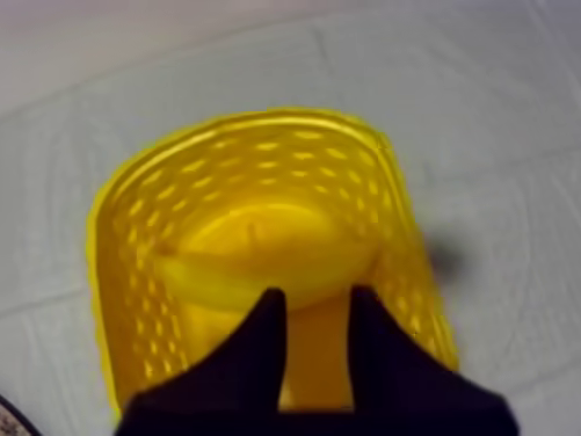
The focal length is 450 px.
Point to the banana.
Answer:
(239, 276)

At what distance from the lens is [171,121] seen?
1.244 feet

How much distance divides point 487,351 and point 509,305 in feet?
0.134

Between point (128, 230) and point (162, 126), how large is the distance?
14.2 centimetres

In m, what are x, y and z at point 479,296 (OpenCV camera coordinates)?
(0.143, 0.060, 0.318)

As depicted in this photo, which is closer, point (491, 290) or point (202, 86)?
point (491, 290)

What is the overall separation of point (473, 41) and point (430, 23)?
0.046 meters

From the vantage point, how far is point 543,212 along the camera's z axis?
33.4 cm

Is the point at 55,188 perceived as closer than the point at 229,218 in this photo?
No

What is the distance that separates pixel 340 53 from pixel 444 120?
0.113 m

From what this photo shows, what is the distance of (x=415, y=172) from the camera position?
1.154ft

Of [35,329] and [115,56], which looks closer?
[35,329]

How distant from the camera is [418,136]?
1.186ft

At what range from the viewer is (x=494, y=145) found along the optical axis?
35.5 cm

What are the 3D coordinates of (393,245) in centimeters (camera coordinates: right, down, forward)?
(6.1, 1.6, 26.3)

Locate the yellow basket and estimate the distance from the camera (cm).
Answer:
(118, 232), 25.7 cm

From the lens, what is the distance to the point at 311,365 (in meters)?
0.305

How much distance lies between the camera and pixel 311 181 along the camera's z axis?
1.052 ft

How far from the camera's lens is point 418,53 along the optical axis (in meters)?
0.387
